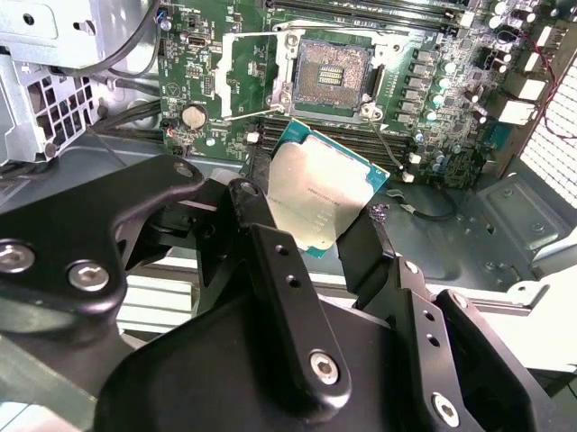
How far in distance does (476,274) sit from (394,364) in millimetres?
215

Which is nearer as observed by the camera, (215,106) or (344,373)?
(344,373)

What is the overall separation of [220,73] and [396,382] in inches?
11.02

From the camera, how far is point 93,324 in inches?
2.33

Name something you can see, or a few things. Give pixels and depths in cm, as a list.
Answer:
- cpu cover (287, 71): 28.7 cm

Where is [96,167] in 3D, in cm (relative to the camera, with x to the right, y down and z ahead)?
(-16.4, -4.0, 30.6)

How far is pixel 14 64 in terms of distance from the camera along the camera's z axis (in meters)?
0.220

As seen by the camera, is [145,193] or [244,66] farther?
[244,66]

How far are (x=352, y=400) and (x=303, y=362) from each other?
14 millimetres

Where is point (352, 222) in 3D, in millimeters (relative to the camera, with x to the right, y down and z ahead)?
(27, 4, 149)

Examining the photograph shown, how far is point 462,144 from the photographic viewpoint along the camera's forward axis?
1.075ft

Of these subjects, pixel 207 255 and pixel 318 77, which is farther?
pixel 318 77

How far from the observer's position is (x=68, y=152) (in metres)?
0.320

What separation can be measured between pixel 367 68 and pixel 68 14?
0.687ft

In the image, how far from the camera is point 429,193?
346 mm

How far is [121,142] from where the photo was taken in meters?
0.342

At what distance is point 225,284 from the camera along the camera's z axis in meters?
0.093

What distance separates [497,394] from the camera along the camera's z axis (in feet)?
0.292
